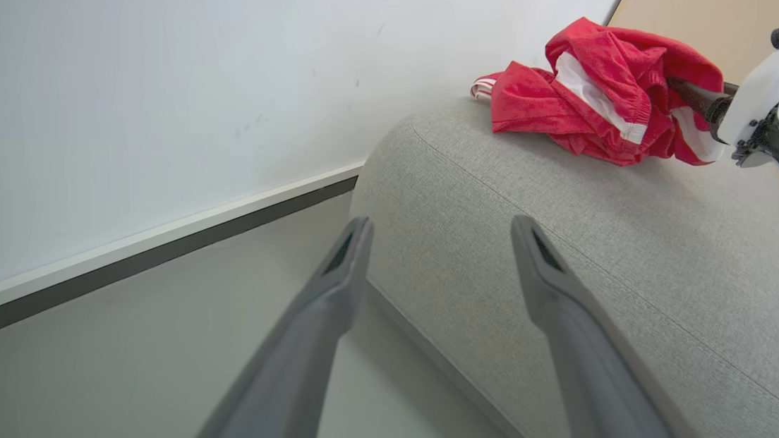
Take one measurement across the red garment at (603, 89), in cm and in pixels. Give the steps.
True size ≈ 13.9 cm
Opposite edges: (588, 154), (619, 28)
Size in the image = √((619 − 588)² + (154 − 28)²) = 130 px
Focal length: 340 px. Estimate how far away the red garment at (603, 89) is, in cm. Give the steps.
Distance = focal length × true size / size in the image = 340 × 13.9 / 130 = 36.4 cm
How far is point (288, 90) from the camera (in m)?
0.531
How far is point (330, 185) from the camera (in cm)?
72.8
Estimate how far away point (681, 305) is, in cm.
29.6
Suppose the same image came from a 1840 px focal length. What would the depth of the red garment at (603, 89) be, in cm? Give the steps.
Distance = focal length × true size / size in the image = 1840 × 13.9 / 130 = 196.7 cm
